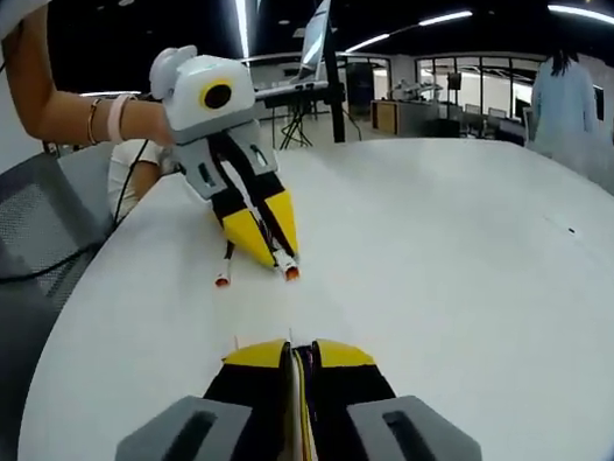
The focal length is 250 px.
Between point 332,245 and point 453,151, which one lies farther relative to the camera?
point 453,151

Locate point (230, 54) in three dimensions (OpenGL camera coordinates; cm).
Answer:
(-169.0, 402.6, -433.0)

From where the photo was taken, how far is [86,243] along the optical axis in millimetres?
226

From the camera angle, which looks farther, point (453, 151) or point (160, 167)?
point (160, 167)

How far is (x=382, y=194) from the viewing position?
0.295 metres

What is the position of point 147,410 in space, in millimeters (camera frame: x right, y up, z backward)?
(-87, -99, -86)

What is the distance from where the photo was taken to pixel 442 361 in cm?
10.6

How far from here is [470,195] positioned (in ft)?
0.913

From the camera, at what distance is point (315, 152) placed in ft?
1.717

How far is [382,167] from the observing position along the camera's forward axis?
39.3 cm

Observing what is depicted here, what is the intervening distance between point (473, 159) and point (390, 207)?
354 millimetres

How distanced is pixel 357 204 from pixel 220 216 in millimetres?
159

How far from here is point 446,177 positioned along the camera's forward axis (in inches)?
13.31

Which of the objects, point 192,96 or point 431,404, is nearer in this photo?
point 431,404

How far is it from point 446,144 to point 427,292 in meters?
0.578

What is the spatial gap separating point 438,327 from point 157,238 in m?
0.288

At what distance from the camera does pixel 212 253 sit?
0.216 metres

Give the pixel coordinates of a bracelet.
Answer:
[90,120]
